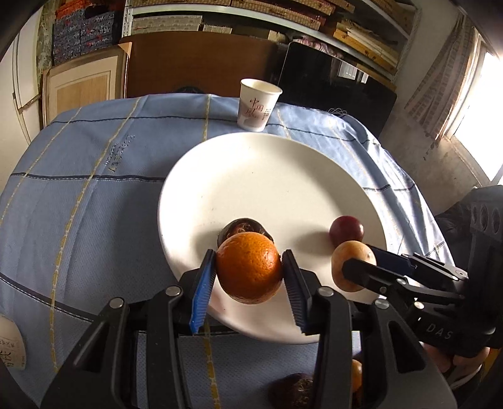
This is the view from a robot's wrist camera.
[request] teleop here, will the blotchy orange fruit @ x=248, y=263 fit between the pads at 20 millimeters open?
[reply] No
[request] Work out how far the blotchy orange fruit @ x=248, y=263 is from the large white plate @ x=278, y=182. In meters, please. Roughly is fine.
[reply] distance from the blotchy orange fruit @ x=248, y=263 to the large white plate @ x=278, y=182 is roughly 0.16 meters
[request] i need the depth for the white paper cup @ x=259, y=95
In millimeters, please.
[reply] From the viewpoint of this photo, the white paper cup @ x=259, y=95 is 275 millimeters away.
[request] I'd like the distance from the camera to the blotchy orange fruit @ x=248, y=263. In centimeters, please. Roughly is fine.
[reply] Relative to the camera, the blotchy orange fruit @ x=248, y=263 sits at a depth of 10 centimeters.
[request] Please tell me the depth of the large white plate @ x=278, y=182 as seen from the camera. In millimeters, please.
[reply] The z-distance from the camera to the large white plate @ x=278, y=182 is 251 millimeters.
